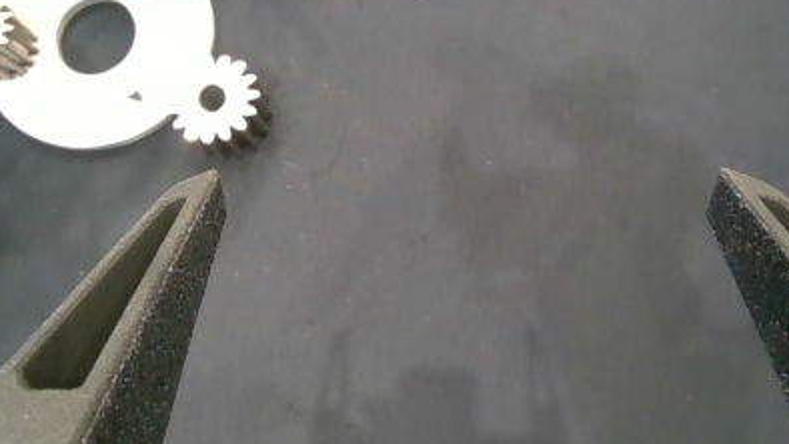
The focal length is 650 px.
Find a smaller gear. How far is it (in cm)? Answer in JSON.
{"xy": [223, 119], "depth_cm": 35.5}
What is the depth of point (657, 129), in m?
0.371
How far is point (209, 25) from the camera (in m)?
0.384
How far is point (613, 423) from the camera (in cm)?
34.0
